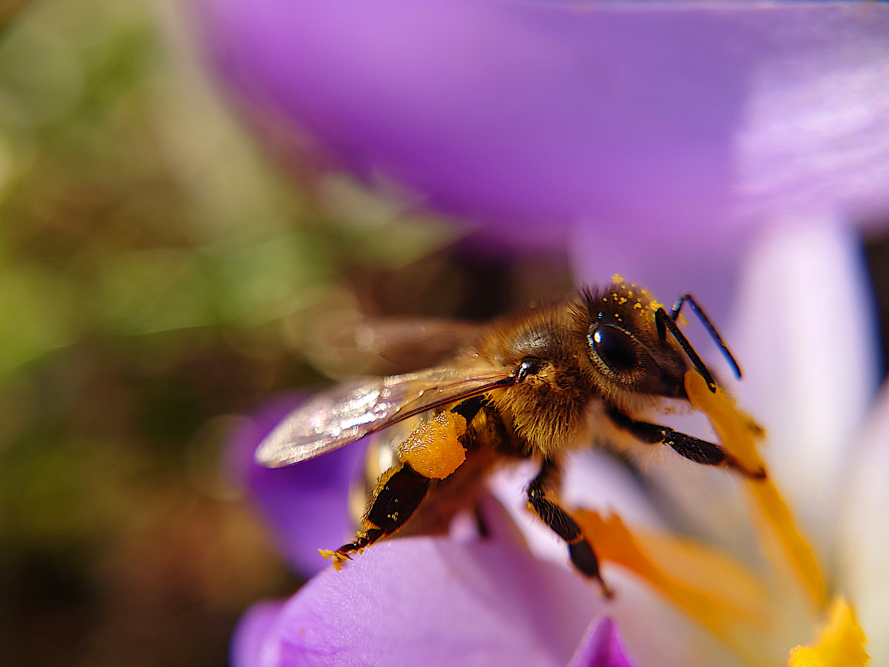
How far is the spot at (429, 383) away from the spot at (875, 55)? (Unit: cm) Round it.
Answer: 2 cm.
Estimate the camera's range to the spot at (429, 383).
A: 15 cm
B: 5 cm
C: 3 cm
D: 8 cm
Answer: B: 5 cm
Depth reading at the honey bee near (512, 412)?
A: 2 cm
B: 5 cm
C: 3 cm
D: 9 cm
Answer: B: 5 cm
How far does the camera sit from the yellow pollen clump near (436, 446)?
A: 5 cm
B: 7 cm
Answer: A: 5 cm
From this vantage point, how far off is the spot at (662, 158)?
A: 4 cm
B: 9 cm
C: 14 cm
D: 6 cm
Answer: D: 6 cm
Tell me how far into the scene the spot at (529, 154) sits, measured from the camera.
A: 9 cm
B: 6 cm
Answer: B: 6 cm
